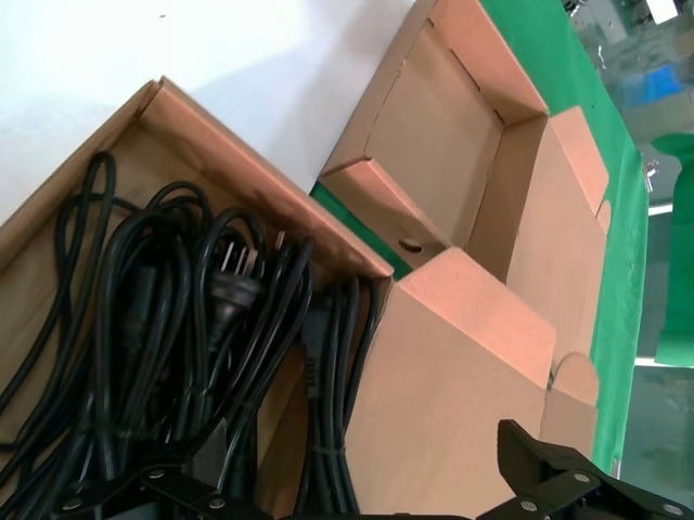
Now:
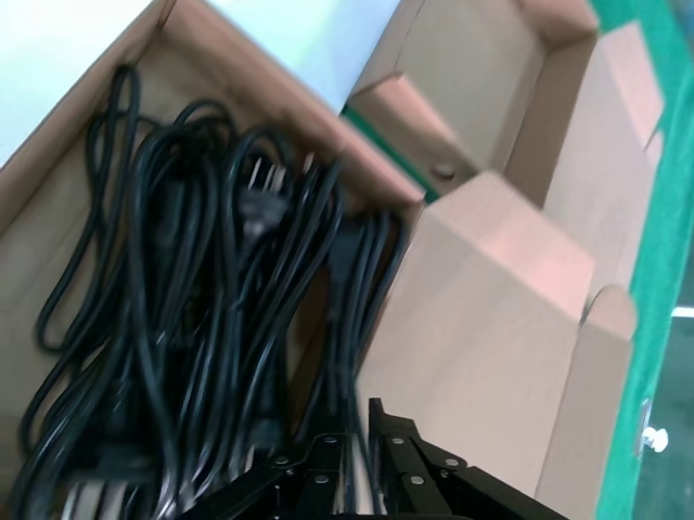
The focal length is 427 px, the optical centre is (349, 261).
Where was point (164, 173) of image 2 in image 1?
[136, 256]
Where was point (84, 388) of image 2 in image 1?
[36, 493]
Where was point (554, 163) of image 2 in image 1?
[515, 234]
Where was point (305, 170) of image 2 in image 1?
[277, 246]
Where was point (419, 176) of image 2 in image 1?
[388, 251]
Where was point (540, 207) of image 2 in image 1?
[503, 279]
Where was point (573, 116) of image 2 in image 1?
[529, 190]
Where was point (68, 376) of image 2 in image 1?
[18, 475]
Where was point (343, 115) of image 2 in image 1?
[314, 192]
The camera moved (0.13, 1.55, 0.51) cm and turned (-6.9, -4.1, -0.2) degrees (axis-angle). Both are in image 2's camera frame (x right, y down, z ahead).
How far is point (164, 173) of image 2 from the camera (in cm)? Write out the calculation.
In image 1: (136, 256)
Lens distortion: small
With the camera's turn undone = (136, 256) rotated by (6.9, 4.1, 0.2) degrees = (171, 205)
Parallax in y = 205 - 173 = 32 px
Pixels from centre = 205 - 261 = -56 px
Depth = (focal length * move down - pixels from centre * move ahead) / parallax = (427 * 1.55 - (-56) * 0.51) / 32 = (661.85 - (-28.56)) / 32 = 690.41 / 32 = 21.6 cm
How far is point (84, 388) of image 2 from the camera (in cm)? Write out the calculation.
In image 1: (36, 493)
Lens distortion: small
With the camera's turn undone = (36, 493) rotated by (6.9, 4.1, 0.2) degrees = (95, 421)
Parallax in y = 421 - 388 = 33 px
Pixels from centre = 421 - 261 = 160 px
Depth = (focal length * move down - pixels from centre * move ahead) / parallax = (427 * 1.55 - 160 * 0.51) / 33 = (661.85 - 81.6) / 33 = 580.25 / 33 = 17.6 cm
